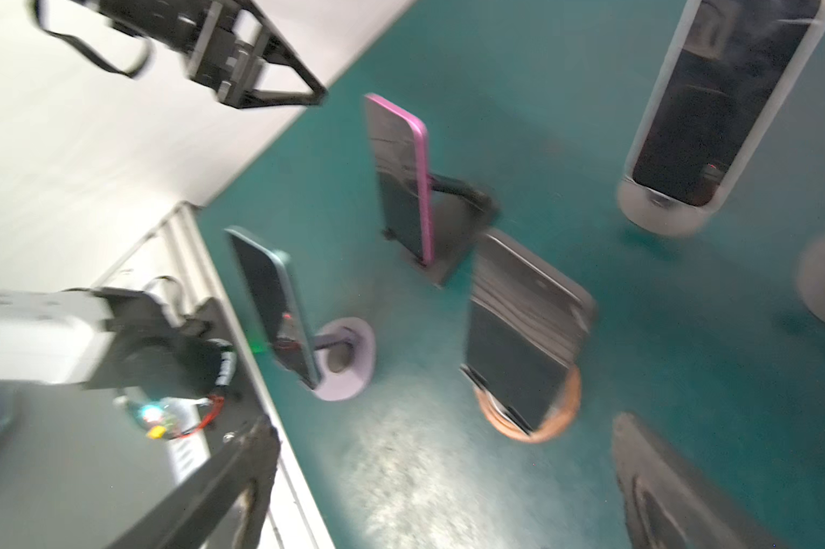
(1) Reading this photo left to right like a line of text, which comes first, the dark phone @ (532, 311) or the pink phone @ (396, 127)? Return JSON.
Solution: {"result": "the pink phone"}
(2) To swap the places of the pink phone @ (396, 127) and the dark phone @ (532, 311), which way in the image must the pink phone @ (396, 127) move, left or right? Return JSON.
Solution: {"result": "right"}
